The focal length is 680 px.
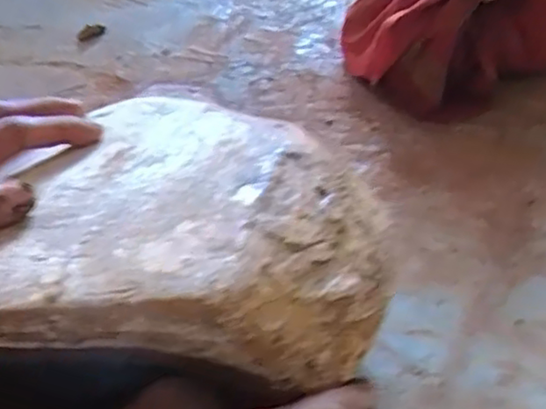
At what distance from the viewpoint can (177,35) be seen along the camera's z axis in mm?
690

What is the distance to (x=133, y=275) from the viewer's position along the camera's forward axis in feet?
0.874

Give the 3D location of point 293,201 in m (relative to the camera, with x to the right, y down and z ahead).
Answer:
(0.009, -0.002, 0.308)

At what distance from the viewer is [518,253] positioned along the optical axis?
1.393 feet

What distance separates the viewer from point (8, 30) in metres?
0.753

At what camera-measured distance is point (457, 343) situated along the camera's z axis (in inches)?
15.03

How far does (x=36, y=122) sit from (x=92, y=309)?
136mm

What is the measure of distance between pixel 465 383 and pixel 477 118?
0.238 meters

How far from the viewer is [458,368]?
370mm

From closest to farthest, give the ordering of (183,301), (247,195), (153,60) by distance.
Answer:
(183,301), (247,195), (153,60)

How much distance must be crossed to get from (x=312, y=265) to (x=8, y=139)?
0.548 ft

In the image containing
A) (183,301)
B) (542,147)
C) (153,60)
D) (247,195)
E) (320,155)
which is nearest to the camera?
(183,301)

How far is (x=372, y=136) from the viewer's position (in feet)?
1.771

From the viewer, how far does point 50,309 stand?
260 mm

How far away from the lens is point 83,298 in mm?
260

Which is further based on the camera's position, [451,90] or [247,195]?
[451,90]

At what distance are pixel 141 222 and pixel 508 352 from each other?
21.4cm

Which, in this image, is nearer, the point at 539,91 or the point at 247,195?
the point at 247,195

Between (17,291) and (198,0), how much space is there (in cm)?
54.8

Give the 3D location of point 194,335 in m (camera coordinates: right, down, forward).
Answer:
(-0.030, 0.049, 0.260)

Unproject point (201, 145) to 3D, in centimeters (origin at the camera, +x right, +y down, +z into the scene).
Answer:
(-3.7, -3.1, 35.1)

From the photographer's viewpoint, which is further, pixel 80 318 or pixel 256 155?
pixel 256 155

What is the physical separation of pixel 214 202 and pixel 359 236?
0.070 metres
